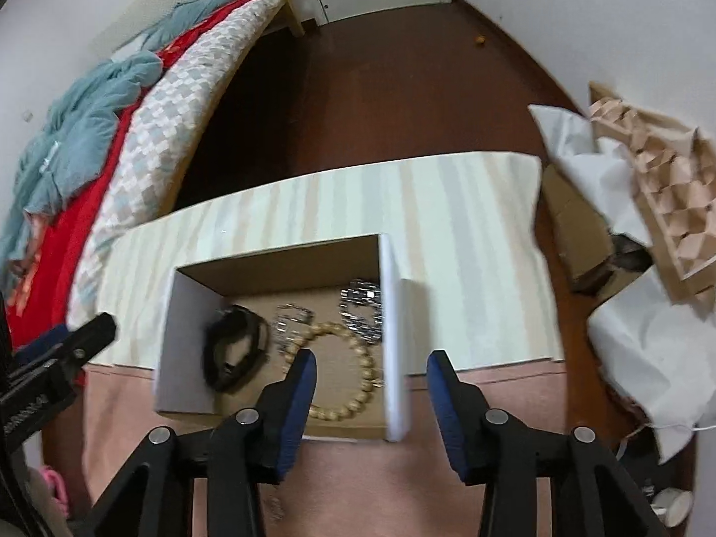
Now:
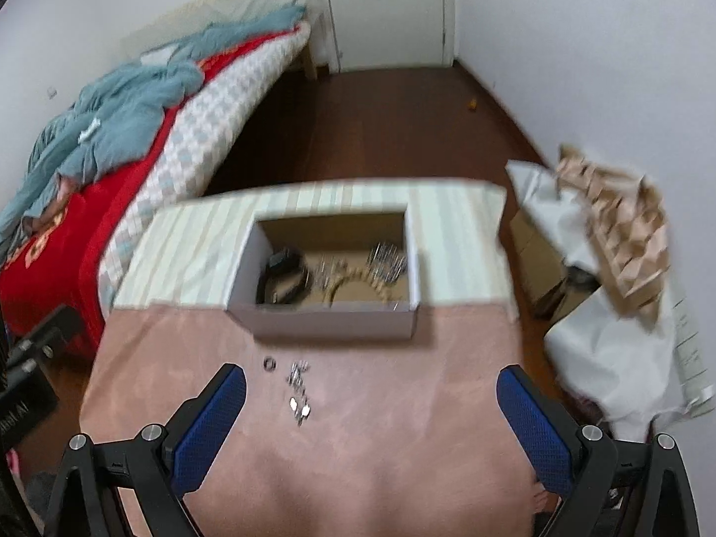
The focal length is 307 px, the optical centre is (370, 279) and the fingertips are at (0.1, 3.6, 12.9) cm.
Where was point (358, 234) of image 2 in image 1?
[325, 268]
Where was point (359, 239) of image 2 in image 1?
[327, 274]
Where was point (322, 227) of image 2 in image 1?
[276, 264]
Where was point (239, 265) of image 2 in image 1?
[163, 348]
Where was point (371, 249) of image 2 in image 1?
[344, 287]
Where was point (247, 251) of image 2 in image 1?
[169, 327]
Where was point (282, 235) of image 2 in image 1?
[225, 281]
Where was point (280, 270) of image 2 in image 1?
[228, 331]
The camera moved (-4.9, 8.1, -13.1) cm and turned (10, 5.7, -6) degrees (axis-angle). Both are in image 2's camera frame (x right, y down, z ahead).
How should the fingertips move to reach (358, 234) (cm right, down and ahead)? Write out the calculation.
Match in image 1: (325, 268)
Lens distortion: small
Without the rotation = (325, 268) rotated by (-10, -5.7, 6) degrees = (291, 316)
Parallax in y = 316 − 234 = 82 px
Pixels from centre = 316 − 279 = 37 px
Depth = (focal length × move down − pixels from centre × move ahead) ÷ parallax = (307 × 8.1 − 37 × (-13.1)) ÷ 82 = (2486.7 − (-484.7)) ÷ 82 = 2971.4 ÷ 82 = 36.2 cm
Right of the camera = (x − centre x) × depth ÷ focal length = (358 − 370) × 36.2 ÷ 307 = -1.4 cm
Down from the camera = (y − centre y) × depth ÷ focal length = (234 − 279) × 36.2 ÷ 307 = -5.3 cm
Offset = (right, down, depth) − fingertips = (-1.4, -5.3, 36.2) − (0.1, 3.6, 12.9) = (-1.5, -8.9, 23.3) cm
Between the fingers? no
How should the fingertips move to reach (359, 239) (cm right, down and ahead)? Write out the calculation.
Match in image 1: (327, 274)
Lens distortion: small
Without the rotation = (327, 274) rotated by (-10, -5.7, 6) degrees = (293, 322)
Parallax in y = 322 − 239 = 83 px
Pixels from centre = 322 − 279 = 43 px
Depth = (focal length × move down − pixels from centre × move ahead) ÷ parallax = (307 × 8.1 − 43 × (-13.1)) ÷ 83 = (2486.7 − (-563.3)) ÷ 83 = 3050 ÷ 83 = 36.7 cm
Right of the camera = (x − centre x) × depth ÷ focal length = (359 − 370) × 36.7 ÷ 307 = -1.3 cm
Down from the camera = (y − centre y) × depth ÷ focal length = (239 − 279) × 36.7 ÷ 307 = -4.8 cm
Offset = (right, down, depth) − fingertips = (-1.3, -4.8, 36.7) − (0.1, 3.6, 12.9) = (-1.4, -8.4, 23.8) cm
Between the fingers? no
